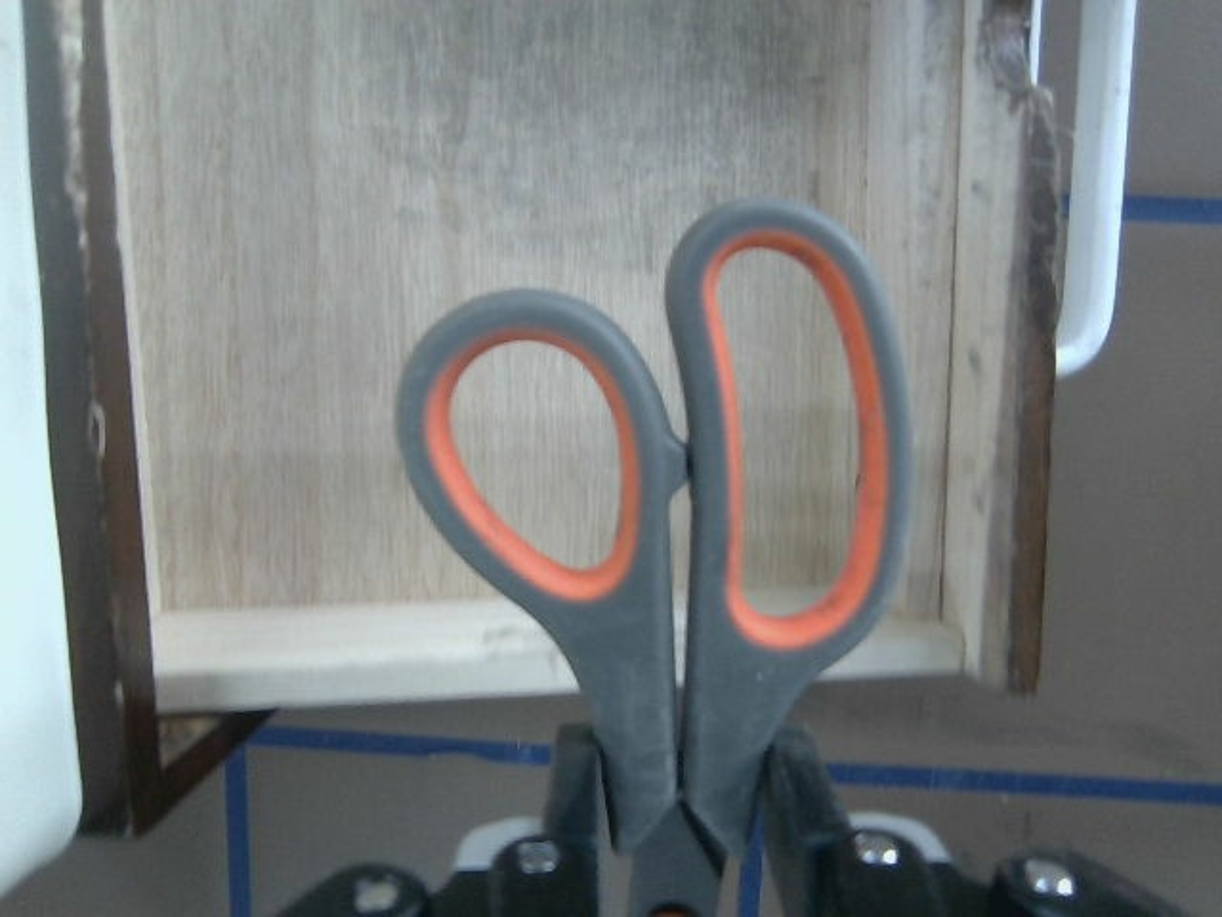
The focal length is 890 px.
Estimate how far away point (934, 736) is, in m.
0.387
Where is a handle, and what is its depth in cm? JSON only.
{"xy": [753, 660], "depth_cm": 14.0}
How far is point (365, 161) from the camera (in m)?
0.246
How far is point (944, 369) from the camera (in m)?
0.232
